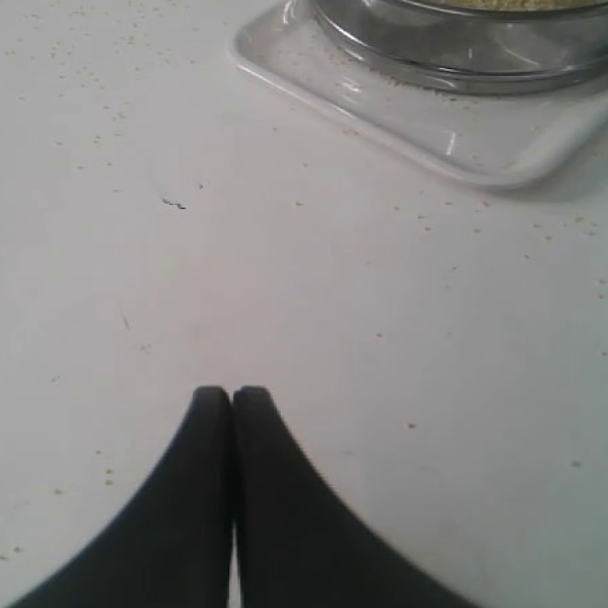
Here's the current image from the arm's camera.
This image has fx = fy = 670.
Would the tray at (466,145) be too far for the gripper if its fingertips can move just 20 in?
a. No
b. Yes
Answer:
a
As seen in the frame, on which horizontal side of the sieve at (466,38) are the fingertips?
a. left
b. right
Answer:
a
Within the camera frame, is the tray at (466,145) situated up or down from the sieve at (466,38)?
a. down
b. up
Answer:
a
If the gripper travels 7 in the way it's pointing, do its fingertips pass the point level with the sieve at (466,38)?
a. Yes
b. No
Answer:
b
